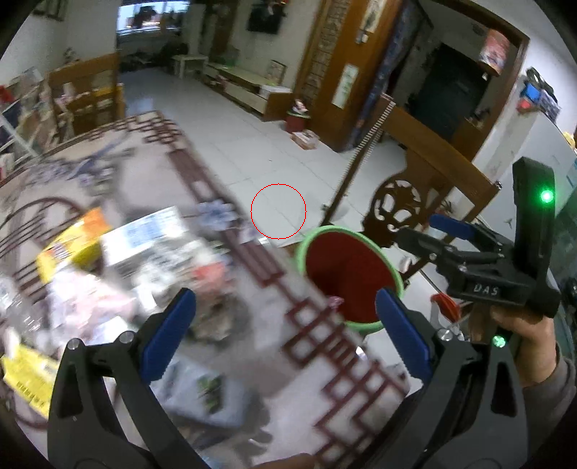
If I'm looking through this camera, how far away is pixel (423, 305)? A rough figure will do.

124 centimetres

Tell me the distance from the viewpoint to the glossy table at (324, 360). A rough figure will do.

23 centimetres

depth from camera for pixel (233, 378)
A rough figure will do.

20 centimetres

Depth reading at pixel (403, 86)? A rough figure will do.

230 centimetres

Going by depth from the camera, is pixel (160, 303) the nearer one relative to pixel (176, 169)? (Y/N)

Y

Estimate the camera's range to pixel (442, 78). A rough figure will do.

234 centimetres

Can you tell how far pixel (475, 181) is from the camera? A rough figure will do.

42 centimetres

